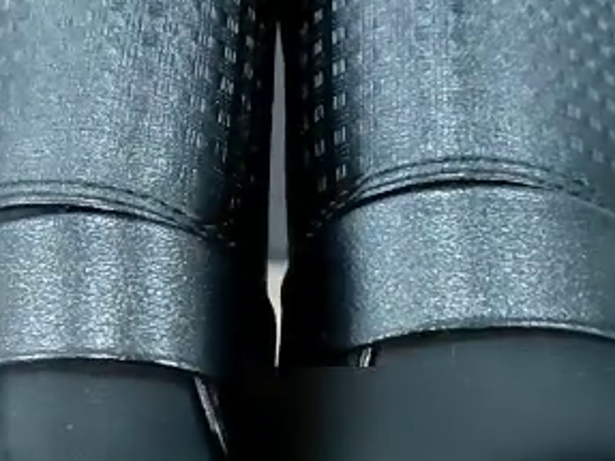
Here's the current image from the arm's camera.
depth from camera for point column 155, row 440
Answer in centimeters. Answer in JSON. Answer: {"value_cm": 10.0}
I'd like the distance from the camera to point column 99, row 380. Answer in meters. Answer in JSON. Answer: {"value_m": 0.100}
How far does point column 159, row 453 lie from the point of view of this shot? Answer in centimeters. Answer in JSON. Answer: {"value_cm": 10.0}
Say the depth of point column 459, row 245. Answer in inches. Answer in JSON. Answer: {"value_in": 4.1}
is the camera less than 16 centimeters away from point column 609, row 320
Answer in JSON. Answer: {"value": true}
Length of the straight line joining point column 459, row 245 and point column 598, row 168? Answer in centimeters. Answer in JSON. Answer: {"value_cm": 2.9}
